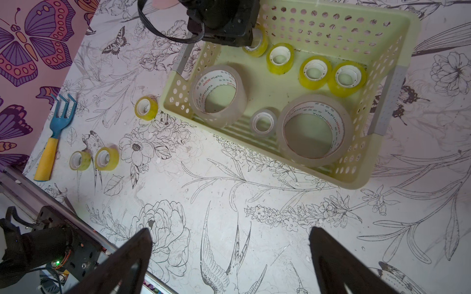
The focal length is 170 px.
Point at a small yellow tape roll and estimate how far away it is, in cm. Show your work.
Pixel: (282, 49)
Edges: (266, 58), (293, 58)
Span in pixels = 293 - 266 = 27 px
True span: about 4.7 cm
Distance from the camera = focal length * true span / span in pixels = 170 * 4.7 / 27 = 29.6 cm
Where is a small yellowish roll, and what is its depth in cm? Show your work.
Pixel: (318, 62)
Edges: (301, 64), (327, 79)
Span in pixels = sqrt((327 - 301)^2 + (79 - 64)^2) = 30 px
True span: about 4.8 cm
Distance from the camera = focal length * true span / span in pixels = 170 * 4.8 / 30 = 27.2 cm
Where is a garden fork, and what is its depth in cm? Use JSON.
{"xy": [59, 121], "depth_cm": 43.1}
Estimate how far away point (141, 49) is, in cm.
41.1
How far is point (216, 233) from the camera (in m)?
0.288
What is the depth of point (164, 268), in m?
0.302
